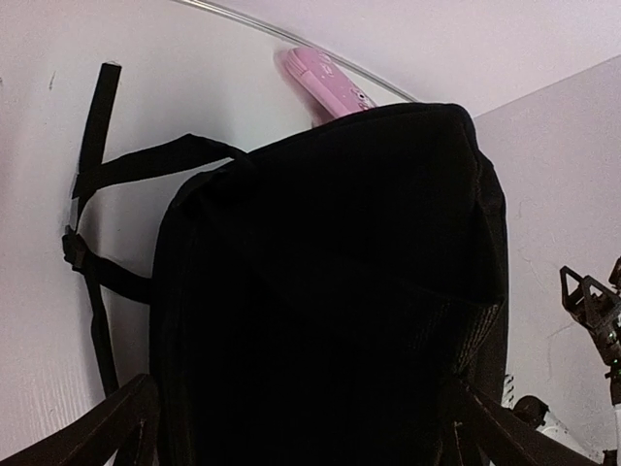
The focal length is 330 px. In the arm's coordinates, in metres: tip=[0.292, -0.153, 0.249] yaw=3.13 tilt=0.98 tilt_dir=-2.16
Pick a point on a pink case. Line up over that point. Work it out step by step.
Pink case: pixel (309, 65)
Going straight down, the gripper lands at: (140, 346)
Offset right in the image ≈ 0.155 m
Offset up in the image ≈ 0.380 m
Image right, in the arm's axes = (cos(yaw), sin(yaw)) = (cos(3.13), sin(3.13)) = (-1.000, 0.012)
Image up, in the arm's axes = (-sin(yaw), cos(yaw)) = (-0.012, -1.000)
Move = offset right × image right + offset up × image up = 0.155 × (-1.000, 0.012) + 0.380 × (-0.012, -1.000) = (-0.160, -0.378) m
Target = tip + move = (0.292, -0.153) + (-0.160, -0.378) = (0.132, -0.531) m
Length of the move = √((-0.160)² + (-0.378)²) = 0.410 m
Lined up before the move (within 0.02 m)? 0.410 ≥ 0.02, so no
